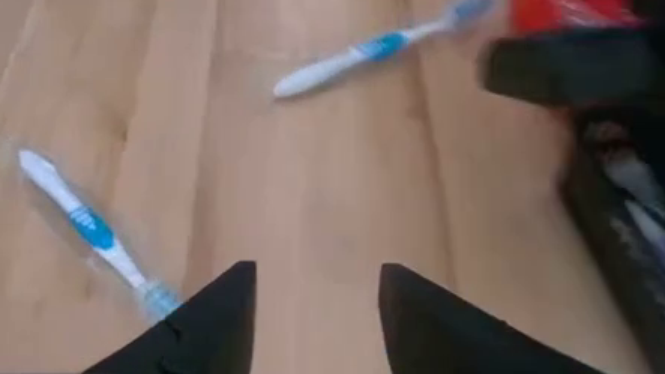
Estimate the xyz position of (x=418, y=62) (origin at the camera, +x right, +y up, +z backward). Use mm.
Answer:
(54, 81, -325)

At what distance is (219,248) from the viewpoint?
250mm

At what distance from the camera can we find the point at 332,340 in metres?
0.23

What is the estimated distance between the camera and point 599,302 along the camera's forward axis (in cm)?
25.0

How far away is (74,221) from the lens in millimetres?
243

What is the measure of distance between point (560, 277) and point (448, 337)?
20.7 centimetres

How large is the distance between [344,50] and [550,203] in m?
0.15

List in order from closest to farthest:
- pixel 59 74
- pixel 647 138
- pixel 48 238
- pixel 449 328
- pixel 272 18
pixel 449 328 → pixel 647 138 → pixel 48 238 → pixel 59 74 → pixel 272 18

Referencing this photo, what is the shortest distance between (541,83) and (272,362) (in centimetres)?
16.0

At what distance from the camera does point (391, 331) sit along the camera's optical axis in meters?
0.10

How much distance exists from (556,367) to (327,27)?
1.000 ft

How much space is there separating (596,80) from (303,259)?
0.15 meters

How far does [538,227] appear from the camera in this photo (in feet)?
0.88

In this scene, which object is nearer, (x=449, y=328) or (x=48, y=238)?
(x=449, y=328)

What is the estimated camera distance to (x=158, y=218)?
25.6 cm

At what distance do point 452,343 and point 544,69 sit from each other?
0.12m

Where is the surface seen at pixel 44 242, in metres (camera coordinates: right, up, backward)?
(-0.154, -0.030, -0.245)

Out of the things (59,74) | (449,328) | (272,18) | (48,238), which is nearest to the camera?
(449,328)

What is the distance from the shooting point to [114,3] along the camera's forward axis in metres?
0.34

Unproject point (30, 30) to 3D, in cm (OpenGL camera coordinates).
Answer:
(-21.3, 11.1, -32.5)

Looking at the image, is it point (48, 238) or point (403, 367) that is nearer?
point (403, 367)

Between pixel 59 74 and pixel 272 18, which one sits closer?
pixel 59 74

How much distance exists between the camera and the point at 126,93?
300mm
